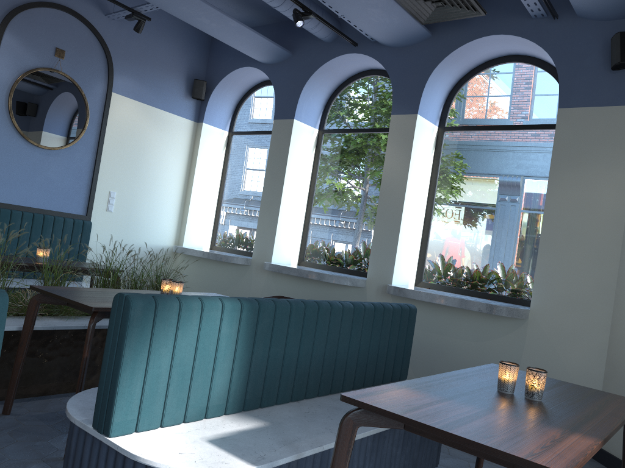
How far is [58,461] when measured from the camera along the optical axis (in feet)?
8.64

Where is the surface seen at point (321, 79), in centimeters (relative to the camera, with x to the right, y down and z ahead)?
(11, -180, 630)

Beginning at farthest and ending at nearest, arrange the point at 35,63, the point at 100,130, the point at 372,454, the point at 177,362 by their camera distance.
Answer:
1. the point at 100,130
2. the point at 35,63
3. the point at 372,454
4. the point at 177,362

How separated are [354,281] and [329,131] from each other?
210 centimetres

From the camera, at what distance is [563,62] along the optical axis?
4496 millimetres

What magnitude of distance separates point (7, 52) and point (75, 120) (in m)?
0.92

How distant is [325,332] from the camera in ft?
9.21

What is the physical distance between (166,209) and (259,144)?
150cm

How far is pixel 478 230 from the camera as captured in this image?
528 centimetres

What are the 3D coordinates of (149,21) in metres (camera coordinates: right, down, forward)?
(-1.82, -2.37, 6.02)

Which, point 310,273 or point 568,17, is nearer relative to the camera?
point 568,17

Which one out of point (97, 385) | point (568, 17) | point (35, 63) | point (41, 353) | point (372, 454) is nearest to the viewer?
point (372, 454)

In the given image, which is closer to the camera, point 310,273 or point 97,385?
point 97,385

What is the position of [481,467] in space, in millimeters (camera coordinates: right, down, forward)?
(893, 1231, 2854)

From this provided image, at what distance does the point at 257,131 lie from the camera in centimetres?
729

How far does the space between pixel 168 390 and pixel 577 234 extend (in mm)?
3498

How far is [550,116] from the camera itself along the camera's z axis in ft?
16.4

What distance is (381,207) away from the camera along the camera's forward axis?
17.7 feet

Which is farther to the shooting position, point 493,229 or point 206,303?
point 493,229

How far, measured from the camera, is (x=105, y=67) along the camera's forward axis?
6223mm

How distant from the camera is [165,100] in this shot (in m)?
6.89

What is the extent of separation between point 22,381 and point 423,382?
2.60 m

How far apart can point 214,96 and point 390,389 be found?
6.06 meters
